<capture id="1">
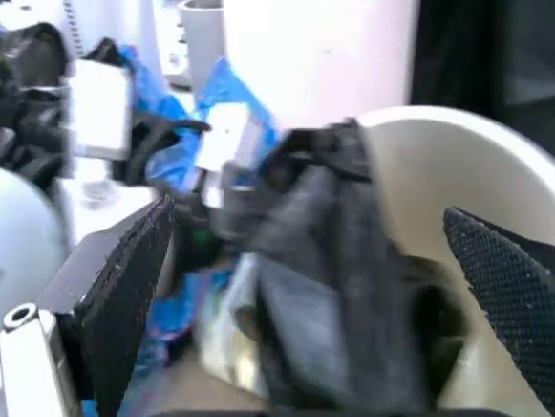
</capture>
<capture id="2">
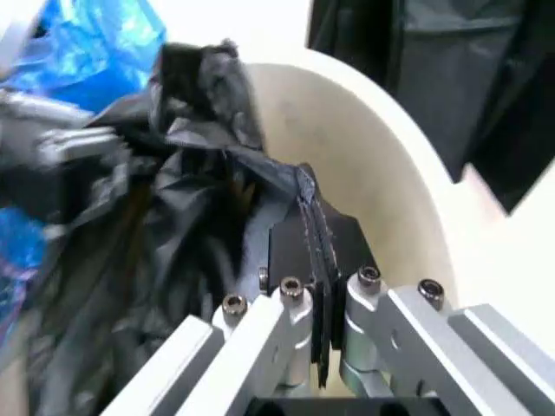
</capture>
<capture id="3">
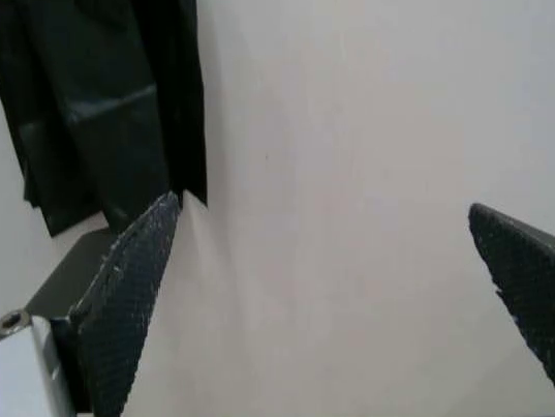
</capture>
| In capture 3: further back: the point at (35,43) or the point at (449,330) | The point at (449,330). |
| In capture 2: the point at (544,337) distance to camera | 34.8 cm. |
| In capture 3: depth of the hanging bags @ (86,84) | 39.8 cm. |
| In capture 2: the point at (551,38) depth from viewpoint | 22.3 cm. |
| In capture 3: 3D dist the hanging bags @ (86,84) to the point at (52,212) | 13.7 cm. |
